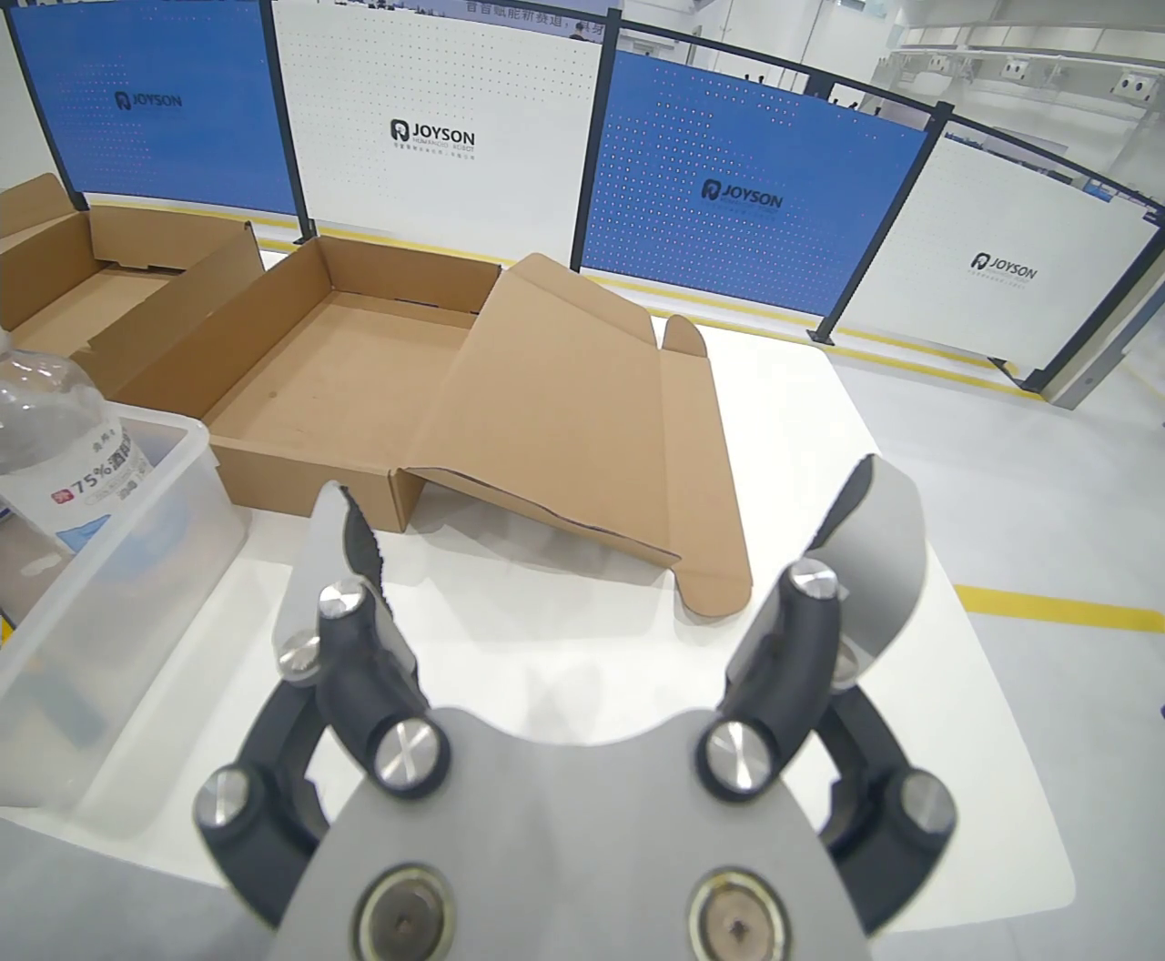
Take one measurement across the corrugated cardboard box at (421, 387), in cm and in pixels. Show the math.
Physical size ≈ 48.1 cm
Opposite edges: (190, 332), (728, 460)
Size in the image = √((728 − 190)² + (460 − 332)²) = 553 px
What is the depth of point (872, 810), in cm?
6.2
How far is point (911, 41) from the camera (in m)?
2.380
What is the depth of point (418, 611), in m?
0.278
